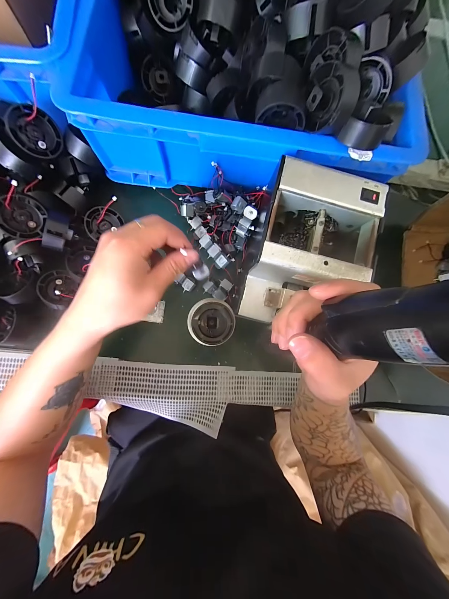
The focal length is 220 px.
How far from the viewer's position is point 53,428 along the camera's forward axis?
0.253 meters

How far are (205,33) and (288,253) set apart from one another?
283 millimetres

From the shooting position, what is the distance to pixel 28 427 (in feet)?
0.772

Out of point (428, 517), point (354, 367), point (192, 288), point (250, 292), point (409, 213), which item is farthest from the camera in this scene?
point (428, 517)

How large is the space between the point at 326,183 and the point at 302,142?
0.054m

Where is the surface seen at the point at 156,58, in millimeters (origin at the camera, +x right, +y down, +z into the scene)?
(-98, -344, 311)

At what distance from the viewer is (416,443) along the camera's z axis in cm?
62.9

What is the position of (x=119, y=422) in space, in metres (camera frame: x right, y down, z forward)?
(-0.209, 0.243, 0.430)

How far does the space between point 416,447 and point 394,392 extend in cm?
45.6

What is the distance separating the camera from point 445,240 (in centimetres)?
38.5

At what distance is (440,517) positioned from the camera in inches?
22.69

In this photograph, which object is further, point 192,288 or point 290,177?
point 192,288

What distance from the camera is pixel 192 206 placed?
1.070 feet

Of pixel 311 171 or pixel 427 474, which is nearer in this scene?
pixel 311 171

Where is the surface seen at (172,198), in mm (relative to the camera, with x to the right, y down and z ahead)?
(-86, -166, 358)

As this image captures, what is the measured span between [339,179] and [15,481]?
0.476 meters

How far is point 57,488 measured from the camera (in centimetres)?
69.6

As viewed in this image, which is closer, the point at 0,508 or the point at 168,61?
the point at 0,508

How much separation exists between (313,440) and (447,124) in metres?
0.659

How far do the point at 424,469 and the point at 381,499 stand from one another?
56.4 cm

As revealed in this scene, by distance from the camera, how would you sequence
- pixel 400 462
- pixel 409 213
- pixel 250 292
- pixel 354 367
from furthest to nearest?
pixel 400 462, pixel 409 213, pixel 250 292, pixel 354 367

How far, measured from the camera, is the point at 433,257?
0.393 meters

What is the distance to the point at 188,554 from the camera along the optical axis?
0.223m
